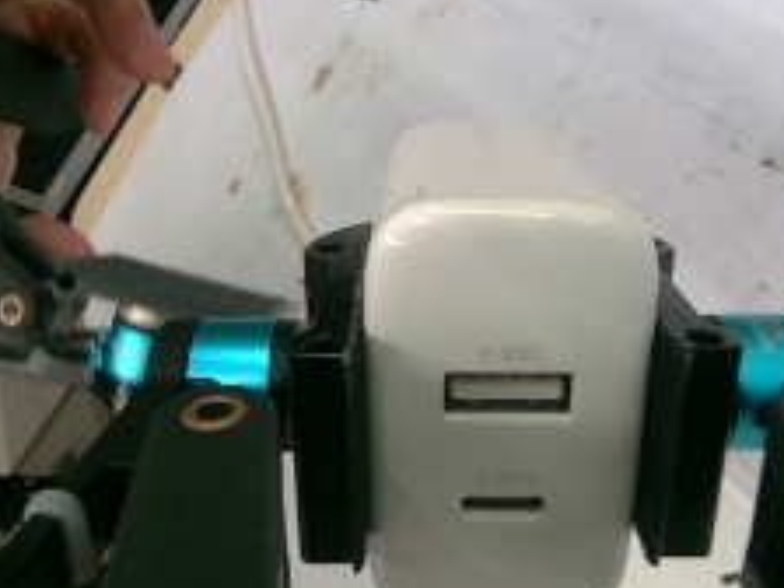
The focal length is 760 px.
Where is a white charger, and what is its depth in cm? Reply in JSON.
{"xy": [512, 274], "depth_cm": 7.9}
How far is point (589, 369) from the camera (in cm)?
8.2
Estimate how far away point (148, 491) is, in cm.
6.0
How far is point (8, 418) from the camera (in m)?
2.169
